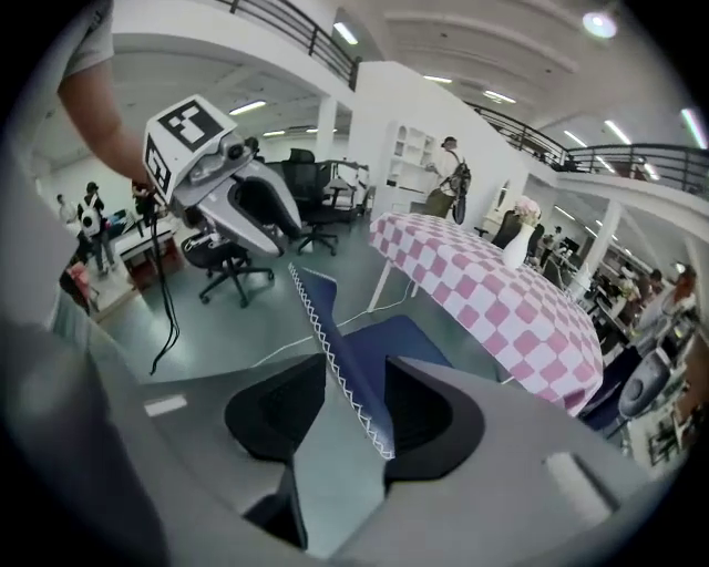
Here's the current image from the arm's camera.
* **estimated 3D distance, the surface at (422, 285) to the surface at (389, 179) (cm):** 277
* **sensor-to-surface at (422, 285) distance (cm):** 73
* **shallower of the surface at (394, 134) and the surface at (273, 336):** surface at (273, 336)
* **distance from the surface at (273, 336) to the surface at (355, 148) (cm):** 410
